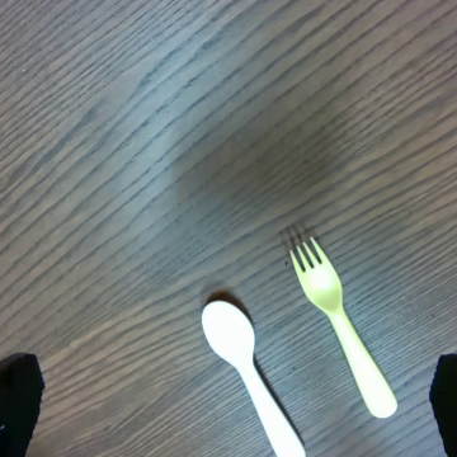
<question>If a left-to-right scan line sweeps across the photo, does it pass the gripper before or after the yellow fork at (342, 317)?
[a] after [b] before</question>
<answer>[b]</answer>
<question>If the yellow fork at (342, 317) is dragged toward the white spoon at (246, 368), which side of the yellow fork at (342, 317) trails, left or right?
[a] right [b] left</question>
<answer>[a]</answer>
